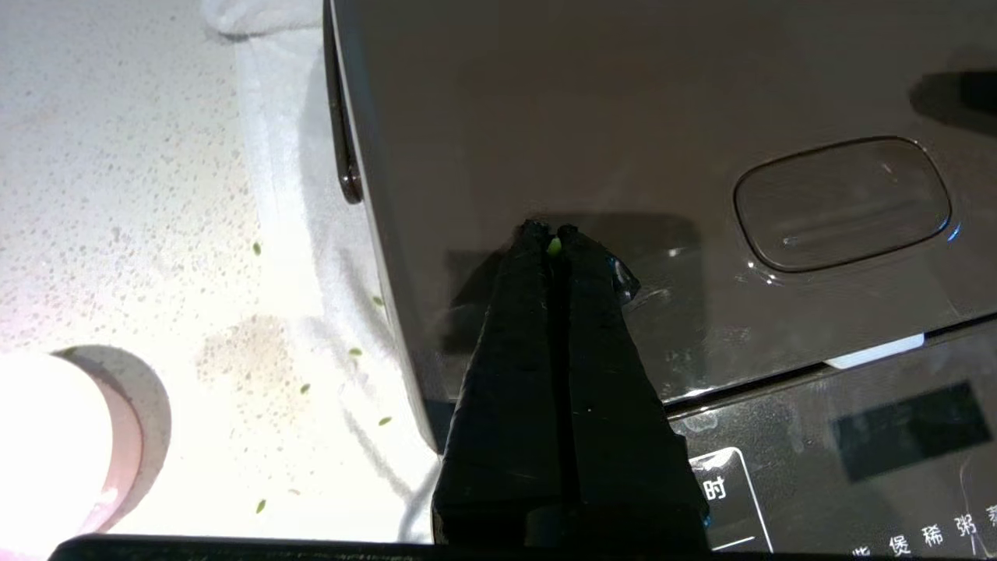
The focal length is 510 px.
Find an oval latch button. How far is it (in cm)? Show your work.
Position in the image: (841, 202)
Edge pixels: (740, 228), (941, 178)
Span in pixels = sqrt((941 - 740)^2 + (228 - 178)^2) = 207 px
Real span ≈ 6.3 cm
Depth = focal length * real span / span in pixels = 510 * 6.3 / 207 = 15.5 cm
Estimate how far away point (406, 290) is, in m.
0.174
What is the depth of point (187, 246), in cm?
36.2
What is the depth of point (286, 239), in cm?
36.5
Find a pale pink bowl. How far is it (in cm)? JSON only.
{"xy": [69, 452], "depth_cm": 31.1}
